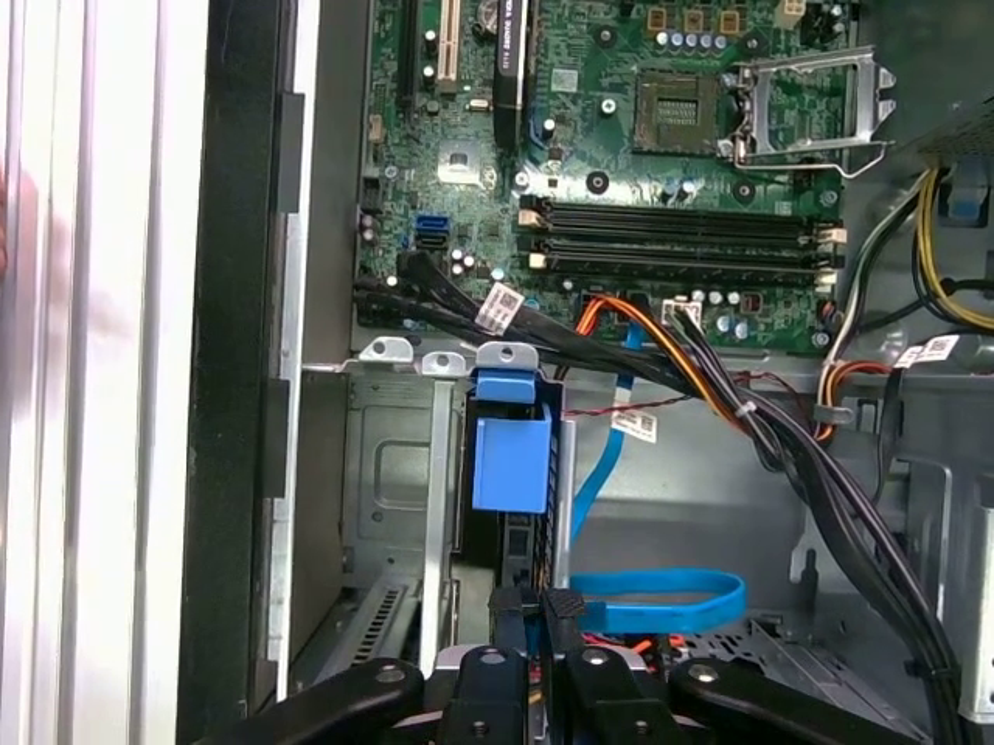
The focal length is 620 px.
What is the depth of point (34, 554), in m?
0.338
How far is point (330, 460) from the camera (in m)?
0.295
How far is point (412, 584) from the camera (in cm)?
32.3
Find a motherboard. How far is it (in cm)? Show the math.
Position in the image: (556, 148)
Edges: (364, 150), (842, 179)
Size in pixels = √((842 - 364)² + (179 - 150)²) = 479 px
Actual size ≈ 24.6 cm
Depth = focal length × actual size / size in pixels = 620 × 24.6 / 479 = 31.8 cm
